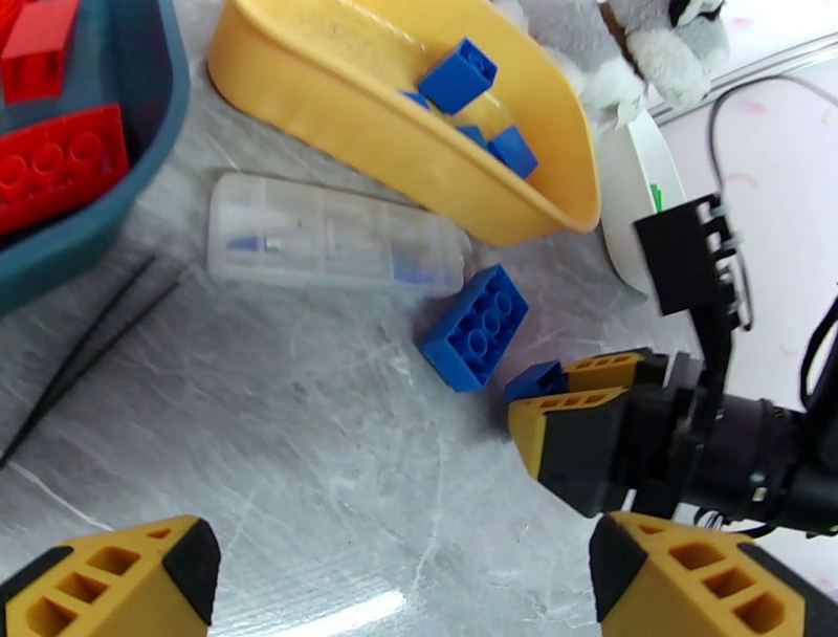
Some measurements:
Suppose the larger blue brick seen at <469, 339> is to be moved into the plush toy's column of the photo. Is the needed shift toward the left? no
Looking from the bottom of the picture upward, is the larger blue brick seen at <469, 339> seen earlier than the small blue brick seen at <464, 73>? yes
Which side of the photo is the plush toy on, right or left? right
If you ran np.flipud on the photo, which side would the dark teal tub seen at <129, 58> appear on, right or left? left
